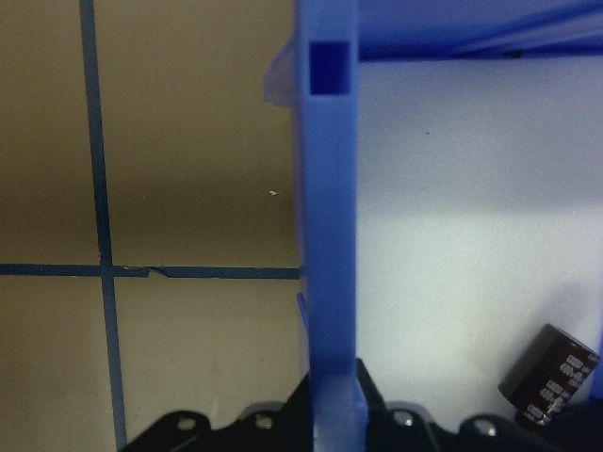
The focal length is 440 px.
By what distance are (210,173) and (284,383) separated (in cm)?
20.4

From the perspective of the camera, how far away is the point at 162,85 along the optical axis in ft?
1.109

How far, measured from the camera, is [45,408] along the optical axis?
1.307 ft

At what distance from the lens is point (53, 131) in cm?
34.2

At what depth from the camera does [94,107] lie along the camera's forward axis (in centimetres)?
33.9

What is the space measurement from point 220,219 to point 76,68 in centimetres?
15.9

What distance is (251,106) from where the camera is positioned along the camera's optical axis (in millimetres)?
345

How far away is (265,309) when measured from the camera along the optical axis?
1.266 ft

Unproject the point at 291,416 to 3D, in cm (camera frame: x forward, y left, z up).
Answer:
(11.4, 0.4, -5.0)

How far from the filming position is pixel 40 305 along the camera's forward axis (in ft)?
1.231

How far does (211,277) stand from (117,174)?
0.374ft

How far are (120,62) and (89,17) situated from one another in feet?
0.124

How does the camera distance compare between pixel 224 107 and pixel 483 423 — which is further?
pixel 224 107

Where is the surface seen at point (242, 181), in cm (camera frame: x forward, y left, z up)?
(35.9, 5.2, 3.6)

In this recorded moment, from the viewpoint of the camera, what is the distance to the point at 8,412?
398mm

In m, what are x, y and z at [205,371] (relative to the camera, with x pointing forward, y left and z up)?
(0.397, 0.091, -0.133)

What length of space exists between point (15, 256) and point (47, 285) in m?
0.035

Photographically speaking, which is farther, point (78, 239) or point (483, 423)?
point (78, 239)

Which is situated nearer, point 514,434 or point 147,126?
point 514,434

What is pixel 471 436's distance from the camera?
105 millimetres

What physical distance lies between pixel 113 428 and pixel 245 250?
0.215 meters
